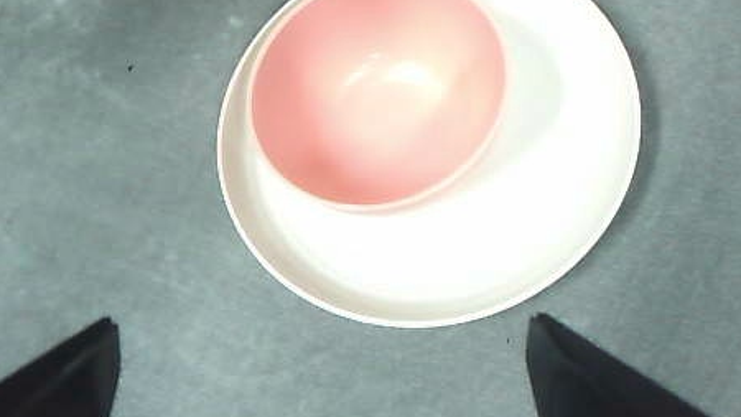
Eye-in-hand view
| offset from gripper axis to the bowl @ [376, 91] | 2.9 cm to the right, 3.7 cm down |
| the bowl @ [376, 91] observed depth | 40.0 cm |
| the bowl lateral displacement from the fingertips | 2.9 cm to the right |
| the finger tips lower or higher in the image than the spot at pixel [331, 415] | higher |
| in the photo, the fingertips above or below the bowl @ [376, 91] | below |
